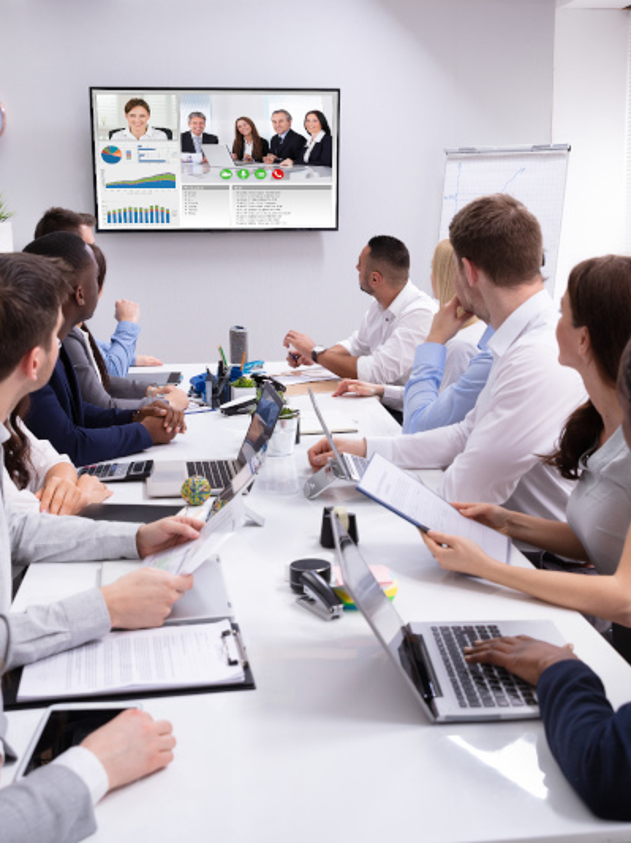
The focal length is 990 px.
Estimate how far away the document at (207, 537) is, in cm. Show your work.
Endpoints: (142, 565), (242, 496)
Actual size ≈ 20.1 cm
Apparent size = sqrt((242 - 142)^2 + (565 - 496)^2) = 121 px
Depth = focal length * actual size / apparent size = 990 * 20.1 / 121 = 164.5 cm
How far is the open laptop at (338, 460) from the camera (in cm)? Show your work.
Endpoints: (310, 389), (305, 496)
Actual size ≈ 25.2 cm
Apparent size = sqrt((310 - 305)^2 + (496 - 389)^2) = 107 px
Depth = focal length * actual size / apparent size = 990 * 25.2 / 107 = 233.2 cm
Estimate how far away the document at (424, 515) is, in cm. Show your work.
Endpoints: (364, 469), (509, 561)
Actual size ≈ 32.3 cm
Apparent size = sqrt((509 - 364)^2 + (561 - 469)^2) = 172 px
Depth = focal length * actual size / apparent size = 990 * 32.3 / 172 = 185.9 cm
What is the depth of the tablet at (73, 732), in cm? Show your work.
Endpoints: (18, 774), (126, 708)
Actual size ≈ 15.3 cm
Apparent size = sqrt((126 - 18)^2 + (774 - 708)^2) = 127 px
Depth = focal length * actual size / apparent size = 990 * 15.3 / 127 = 119.3 cm
